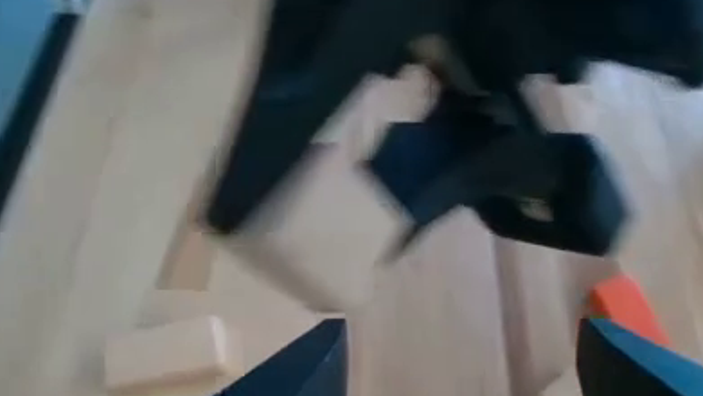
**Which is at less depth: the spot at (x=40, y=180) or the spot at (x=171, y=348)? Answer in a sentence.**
The nearer one is the spot at (x=171, y=348).

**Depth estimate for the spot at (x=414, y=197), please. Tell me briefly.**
Estimated at 14.9 cm.

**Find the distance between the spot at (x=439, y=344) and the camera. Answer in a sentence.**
That's 34.7 cm.

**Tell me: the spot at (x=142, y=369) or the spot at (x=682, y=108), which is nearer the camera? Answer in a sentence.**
The spot at (x=142, y=369) is closer to the camera.

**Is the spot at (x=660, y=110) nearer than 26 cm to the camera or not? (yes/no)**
No.

